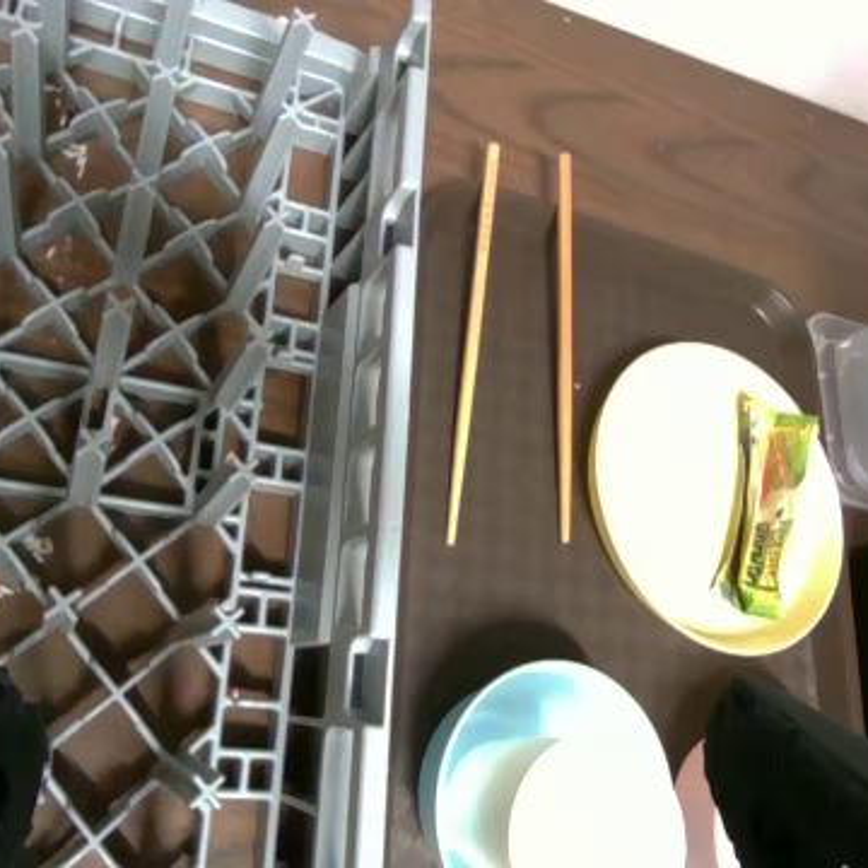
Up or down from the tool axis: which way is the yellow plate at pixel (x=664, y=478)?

Down

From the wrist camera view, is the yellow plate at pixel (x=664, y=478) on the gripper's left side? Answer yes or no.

No

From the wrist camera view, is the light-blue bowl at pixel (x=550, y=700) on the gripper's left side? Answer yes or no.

No

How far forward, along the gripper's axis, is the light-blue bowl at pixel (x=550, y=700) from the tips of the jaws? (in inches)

7.8 in

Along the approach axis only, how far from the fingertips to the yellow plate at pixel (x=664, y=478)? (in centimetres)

33.4 cm

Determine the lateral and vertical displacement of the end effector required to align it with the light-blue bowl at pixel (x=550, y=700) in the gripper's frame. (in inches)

3.3 in to the right / 7.7 in down

